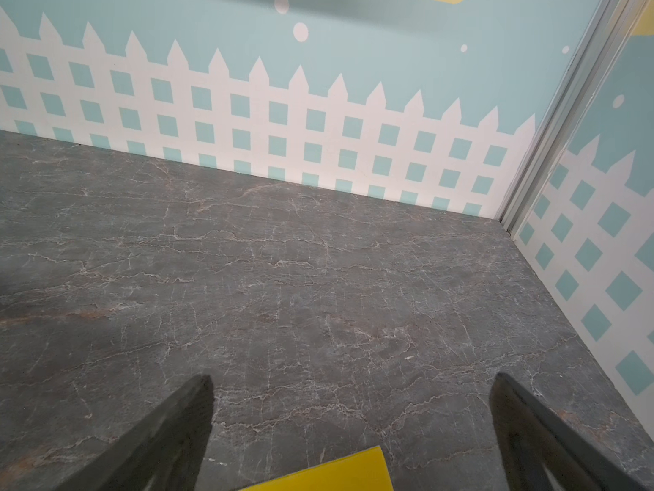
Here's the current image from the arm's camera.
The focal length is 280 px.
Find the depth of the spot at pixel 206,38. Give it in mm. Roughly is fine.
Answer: 409
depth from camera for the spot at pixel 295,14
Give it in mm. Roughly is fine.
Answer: 379
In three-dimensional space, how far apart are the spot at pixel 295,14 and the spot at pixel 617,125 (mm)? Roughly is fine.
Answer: 429
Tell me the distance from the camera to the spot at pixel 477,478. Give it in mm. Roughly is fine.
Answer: 184
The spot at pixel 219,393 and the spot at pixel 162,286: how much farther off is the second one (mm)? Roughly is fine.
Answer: 66
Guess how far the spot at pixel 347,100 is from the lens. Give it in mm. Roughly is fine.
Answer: 426
